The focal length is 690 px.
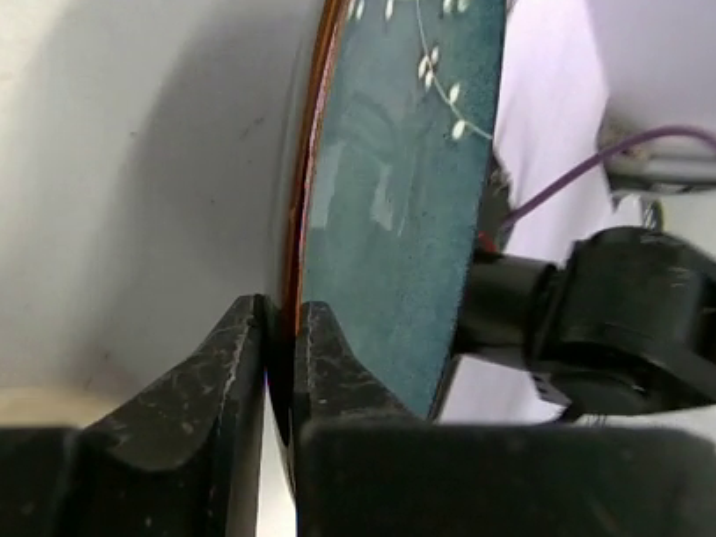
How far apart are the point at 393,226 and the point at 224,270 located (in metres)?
0.08

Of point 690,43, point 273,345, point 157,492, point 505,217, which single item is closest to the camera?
point 157,492

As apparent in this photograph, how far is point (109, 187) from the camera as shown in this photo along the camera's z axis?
0.21 meters

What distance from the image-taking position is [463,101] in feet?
0.78

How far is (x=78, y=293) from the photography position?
0.674ft

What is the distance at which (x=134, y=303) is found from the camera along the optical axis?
0.22 meters

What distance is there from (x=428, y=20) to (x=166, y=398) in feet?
0.48

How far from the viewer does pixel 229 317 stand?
12.9 centimetres

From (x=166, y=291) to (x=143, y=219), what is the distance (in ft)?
0.09

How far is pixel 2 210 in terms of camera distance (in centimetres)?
18.1

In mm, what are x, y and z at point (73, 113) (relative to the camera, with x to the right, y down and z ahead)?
(-83, -45, 193)

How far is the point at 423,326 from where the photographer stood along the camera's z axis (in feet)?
0.78

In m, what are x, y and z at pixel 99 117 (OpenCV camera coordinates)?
(-0.078, -0.046, 0.201)

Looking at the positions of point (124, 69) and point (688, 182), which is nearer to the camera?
point (124, 69)

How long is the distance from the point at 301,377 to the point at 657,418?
27.9cm

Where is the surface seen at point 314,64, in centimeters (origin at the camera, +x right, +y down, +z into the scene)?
(-0.8, -3.6, 12.2)

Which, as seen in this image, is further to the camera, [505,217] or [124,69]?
[505,217]

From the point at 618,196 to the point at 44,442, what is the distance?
0.77 m

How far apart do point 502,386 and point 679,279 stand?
23.5 centimetres

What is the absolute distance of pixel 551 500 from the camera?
0.03 metres

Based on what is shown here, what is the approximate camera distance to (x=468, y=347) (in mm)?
380

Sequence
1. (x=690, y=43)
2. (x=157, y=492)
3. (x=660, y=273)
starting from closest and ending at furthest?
(x=157, y=492)
(x=660, y=273)
(x=690, y=43)

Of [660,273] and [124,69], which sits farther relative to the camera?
[660,273]
